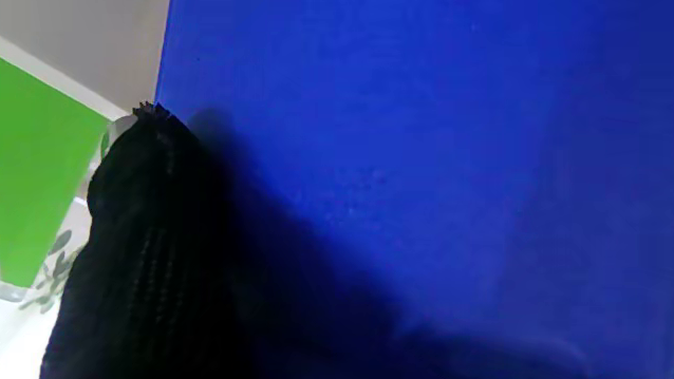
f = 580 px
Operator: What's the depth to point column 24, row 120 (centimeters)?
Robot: It's about 17.2 centimeters away.
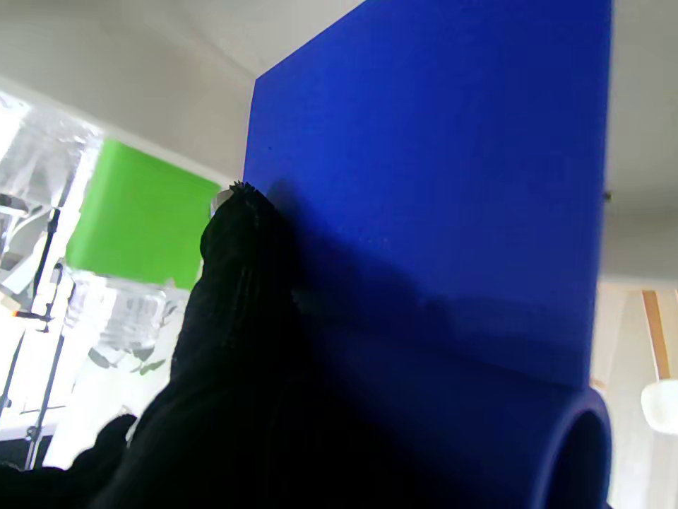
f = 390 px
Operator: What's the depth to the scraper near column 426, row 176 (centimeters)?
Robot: It's about 7.5 centimeters away.
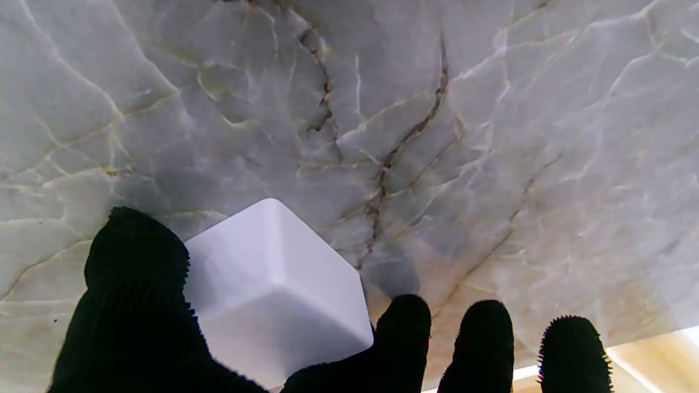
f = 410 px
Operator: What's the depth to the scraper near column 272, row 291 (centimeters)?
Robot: It's about 10.4 centimeters away.
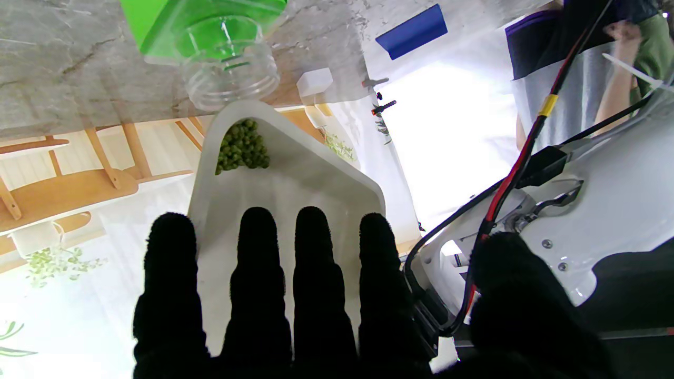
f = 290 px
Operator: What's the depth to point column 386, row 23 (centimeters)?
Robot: It's about 47.4 centimeters away.
